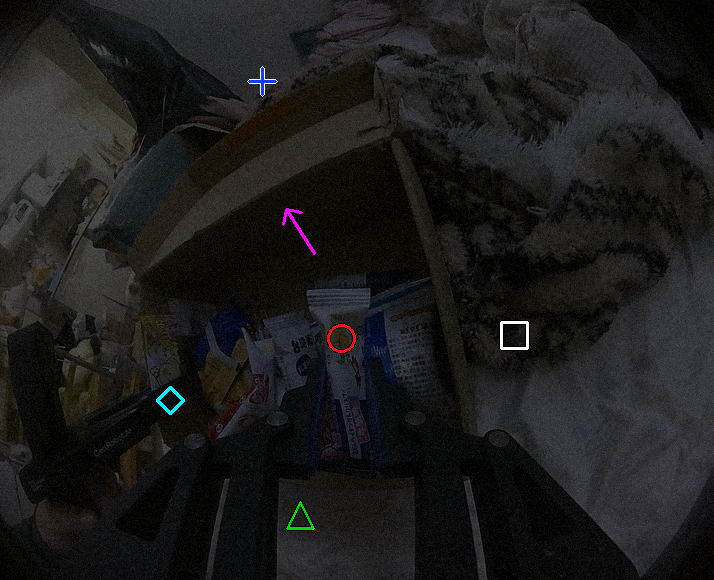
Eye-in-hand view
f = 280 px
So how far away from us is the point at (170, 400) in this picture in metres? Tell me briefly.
0.17 meters or so.
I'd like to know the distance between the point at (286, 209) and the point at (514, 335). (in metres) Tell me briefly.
Best guess: 0.18 meters.
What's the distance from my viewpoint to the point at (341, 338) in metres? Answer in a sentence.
It's 0.12 meters away.
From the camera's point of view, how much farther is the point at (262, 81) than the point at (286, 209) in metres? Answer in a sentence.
The point at (262, 81) is 0.92 meters farther back.
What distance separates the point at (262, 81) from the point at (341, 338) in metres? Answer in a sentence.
I get 1.62 meters.
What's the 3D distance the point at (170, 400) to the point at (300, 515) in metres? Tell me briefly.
Just about 0.17 meters.
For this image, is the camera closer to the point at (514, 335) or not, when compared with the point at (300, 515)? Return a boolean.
True
